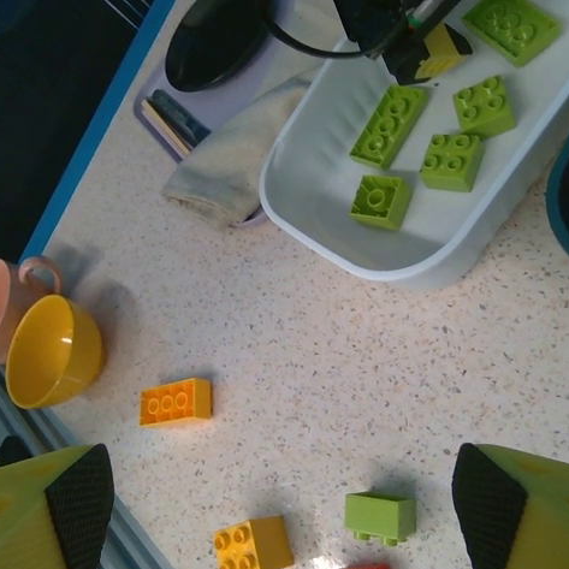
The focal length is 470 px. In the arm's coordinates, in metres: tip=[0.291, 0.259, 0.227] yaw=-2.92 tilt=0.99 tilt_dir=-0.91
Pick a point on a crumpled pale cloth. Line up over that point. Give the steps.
Crumpled pale cloth: pixel (232, 150)
Where the gripper would land: (493, 480)
Offset right in the picture ≈ -0.157 m
Offset up in the picture ≈ 0.265 m
Picture right, in the arm's axes = (cos(yaw), sin(yaw)) = (cos(-2.92), sin(-2.92)) = (-0.976, -0.220)
Picture up, in the arm's axes = (-sin(yaw), cos(yaw)) = (0.220, -0.976)
Move = offset right × picture right + offset up × picture up = -0.157 × (-0.976, -0.220) + 0.265 × (0.220, -0.976) = (0.212, -0.224) m
Target = tip + move = (0.291, 0.259) + (0.212, -0.224) = (0.503, 0.035) m
Length of the move = √(0.212² + (-0.224)²) = 0.308 m
Lined up before moving (within 0.02 m)? 0.308 ≥ 0.02, so no
